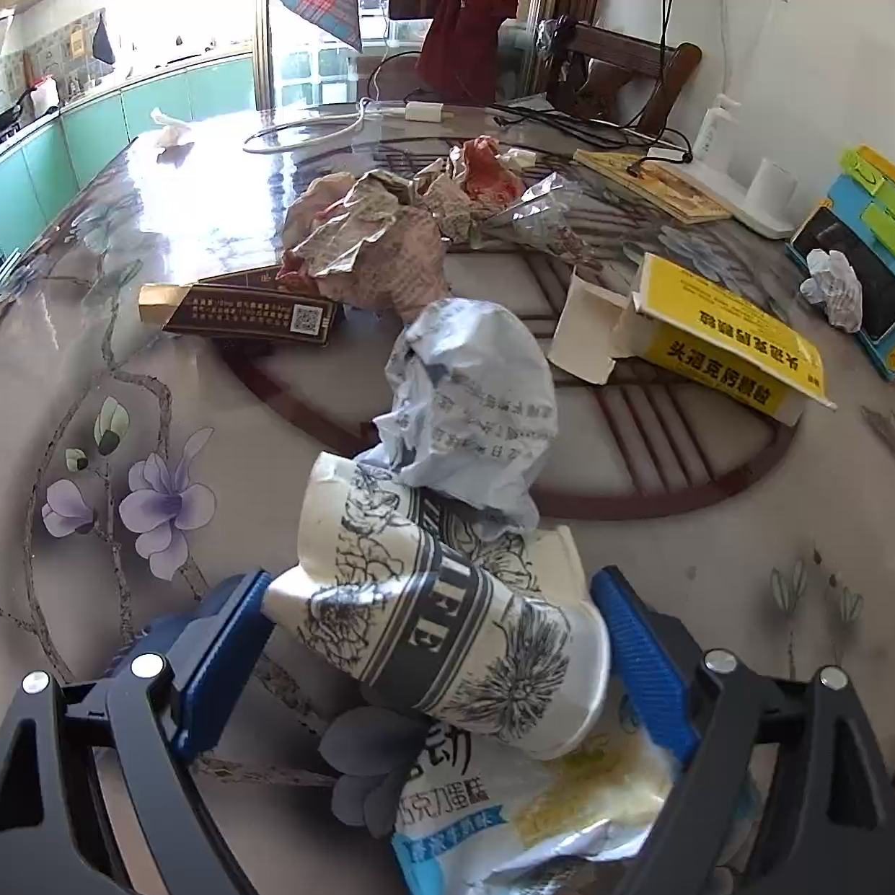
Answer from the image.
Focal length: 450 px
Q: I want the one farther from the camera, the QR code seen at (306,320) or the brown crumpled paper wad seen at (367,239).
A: the QR code
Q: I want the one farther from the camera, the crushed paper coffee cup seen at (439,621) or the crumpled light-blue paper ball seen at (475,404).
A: the crumpled light-blue paper ball
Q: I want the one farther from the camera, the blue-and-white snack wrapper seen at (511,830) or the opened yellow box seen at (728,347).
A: the opened yellow box
